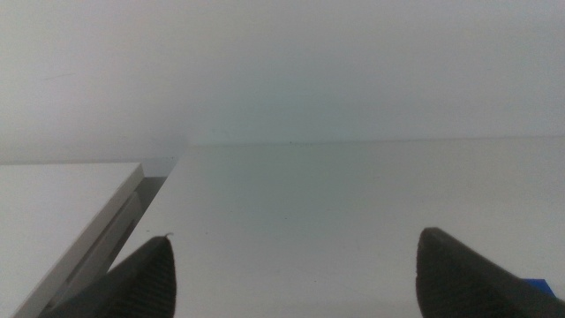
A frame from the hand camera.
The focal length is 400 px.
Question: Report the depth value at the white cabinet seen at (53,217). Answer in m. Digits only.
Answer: 0.49

